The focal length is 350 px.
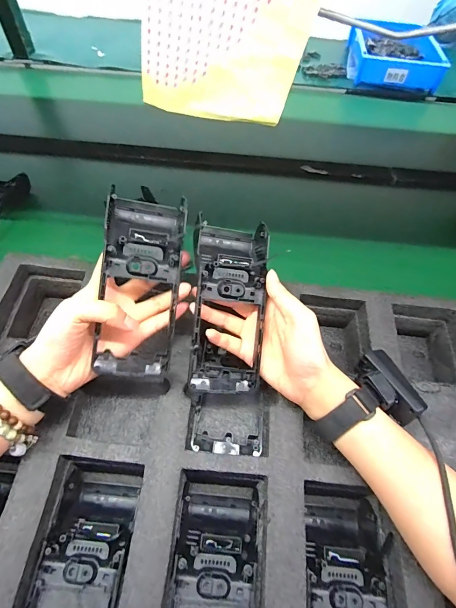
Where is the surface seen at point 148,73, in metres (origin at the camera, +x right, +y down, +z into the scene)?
(-0.065, -0.188, 0.286)

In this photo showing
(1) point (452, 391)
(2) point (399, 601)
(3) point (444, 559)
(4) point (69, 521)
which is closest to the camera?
(3) point (444, 559)

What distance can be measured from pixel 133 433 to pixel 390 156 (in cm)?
90.2

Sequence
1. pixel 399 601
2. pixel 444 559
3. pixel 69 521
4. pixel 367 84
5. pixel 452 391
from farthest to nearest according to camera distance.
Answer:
pixel 367 84, pixel 452 391, pixel 69 521, pixel 399 601, pixel 444 559

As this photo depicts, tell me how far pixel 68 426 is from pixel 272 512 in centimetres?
21.0

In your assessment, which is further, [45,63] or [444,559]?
[45,63]

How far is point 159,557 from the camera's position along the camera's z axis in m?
0.294

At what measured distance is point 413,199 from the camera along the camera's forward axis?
0.706m

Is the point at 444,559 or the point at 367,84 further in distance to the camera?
the point at 367,84

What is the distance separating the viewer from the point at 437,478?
0.289 metres

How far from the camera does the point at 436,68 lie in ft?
2.779

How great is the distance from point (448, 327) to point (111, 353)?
1.336ft

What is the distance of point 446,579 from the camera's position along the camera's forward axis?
0.270 metres

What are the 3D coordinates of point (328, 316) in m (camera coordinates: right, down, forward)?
(0.133, 0.016, 0.461)

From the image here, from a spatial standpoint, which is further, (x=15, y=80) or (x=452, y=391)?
(x=15, y=80)

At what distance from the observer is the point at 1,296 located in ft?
1.342

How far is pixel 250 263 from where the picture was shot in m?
0.368

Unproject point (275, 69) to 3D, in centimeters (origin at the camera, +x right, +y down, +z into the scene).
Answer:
(3.9, -19.2, 28.6)

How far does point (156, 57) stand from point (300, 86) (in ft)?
2.605

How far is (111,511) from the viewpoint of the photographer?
360 millimetres

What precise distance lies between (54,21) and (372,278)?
1.007 meters

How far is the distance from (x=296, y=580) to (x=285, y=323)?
216 millimetres

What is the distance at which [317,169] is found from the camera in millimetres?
705
